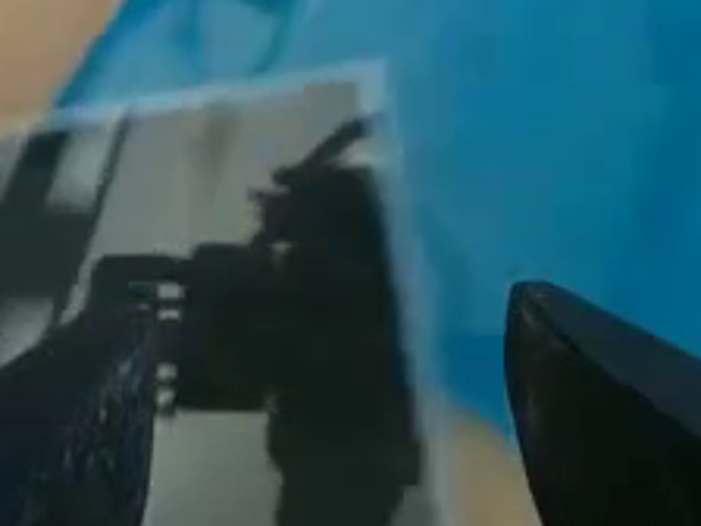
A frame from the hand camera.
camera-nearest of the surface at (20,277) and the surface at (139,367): surface at (139,367)
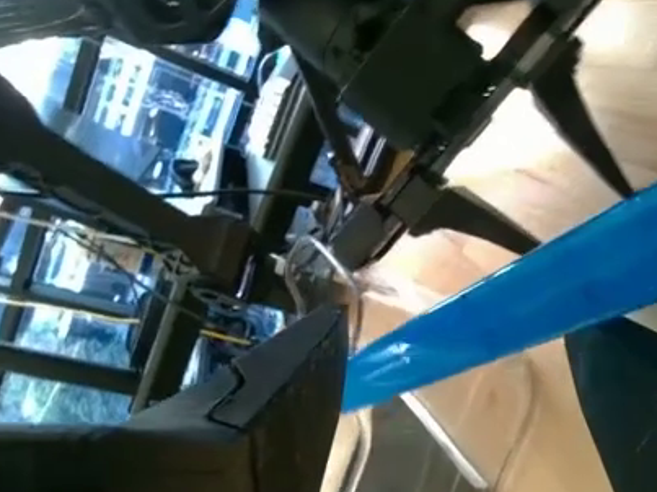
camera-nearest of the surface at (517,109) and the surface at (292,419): surface at (292,419)
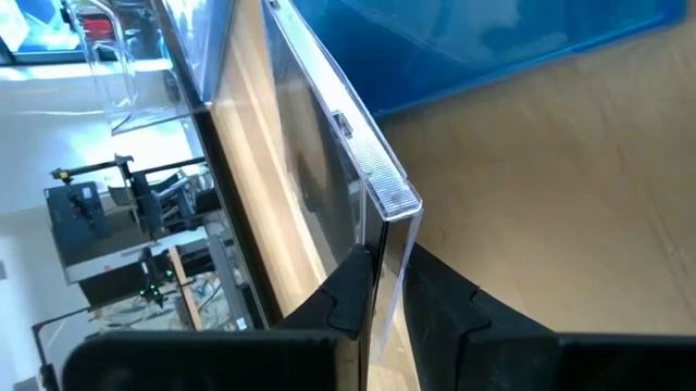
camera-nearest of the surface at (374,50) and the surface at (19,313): surface at (374,50)
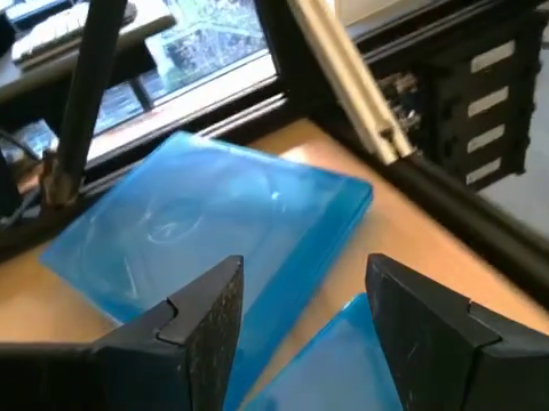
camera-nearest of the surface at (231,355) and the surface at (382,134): surface at (231,355)
